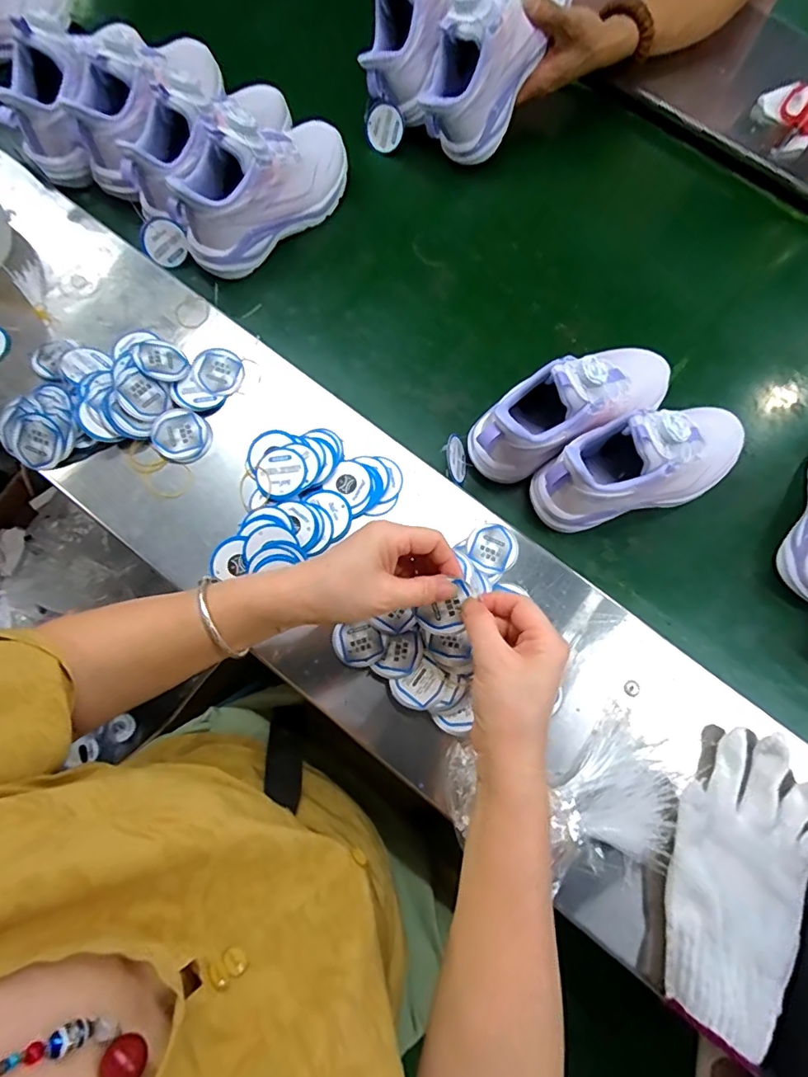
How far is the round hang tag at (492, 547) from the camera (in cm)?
47.8
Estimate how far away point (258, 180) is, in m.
0.513
